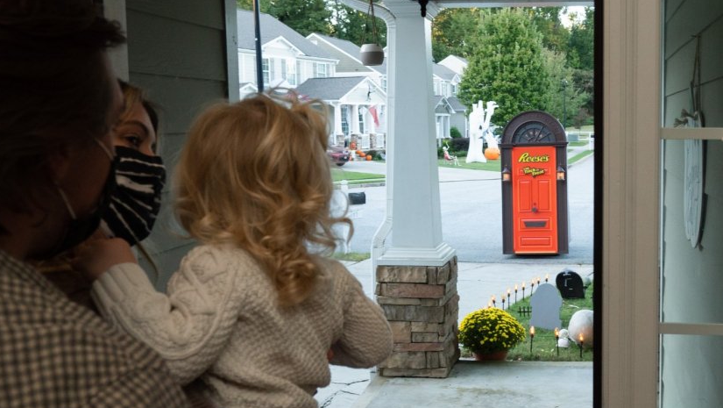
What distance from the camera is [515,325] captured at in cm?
715

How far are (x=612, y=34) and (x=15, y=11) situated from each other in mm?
1149

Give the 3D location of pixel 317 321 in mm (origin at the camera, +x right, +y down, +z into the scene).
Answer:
(-69, 184, 1373)

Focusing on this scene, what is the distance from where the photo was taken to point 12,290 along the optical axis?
2.27 ft

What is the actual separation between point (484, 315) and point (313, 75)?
2245cm

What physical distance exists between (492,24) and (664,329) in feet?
65.7

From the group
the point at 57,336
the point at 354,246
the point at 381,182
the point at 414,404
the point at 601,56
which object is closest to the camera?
the point at 57,336

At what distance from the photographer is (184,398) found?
780mm

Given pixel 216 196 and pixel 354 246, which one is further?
pixel 354 246

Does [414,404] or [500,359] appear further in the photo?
[500,359]

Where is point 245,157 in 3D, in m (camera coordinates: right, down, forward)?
(-0.17, -0.07, 1.29)

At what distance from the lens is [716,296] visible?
1685 mm

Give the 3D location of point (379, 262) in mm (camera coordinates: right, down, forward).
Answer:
(127, 428, 6377)

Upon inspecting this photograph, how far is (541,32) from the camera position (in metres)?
21.5

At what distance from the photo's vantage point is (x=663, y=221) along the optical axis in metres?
1.67

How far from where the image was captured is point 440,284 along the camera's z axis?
20.6 feet

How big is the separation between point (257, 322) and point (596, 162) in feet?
2.41

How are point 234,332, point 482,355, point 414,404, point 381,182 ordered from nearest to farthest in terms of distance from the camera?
point 234,332 < point 414,404 < point 482,355 < point 381,182

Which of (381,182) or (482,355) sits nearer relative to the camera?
(482,355)

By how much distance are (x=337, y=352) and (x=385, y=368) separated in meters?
5.10

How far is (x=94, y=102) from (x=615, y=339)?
1.16 metres

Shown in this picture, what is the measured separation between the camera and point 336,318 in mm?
1413

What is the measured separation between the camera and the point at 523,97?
21914 mm
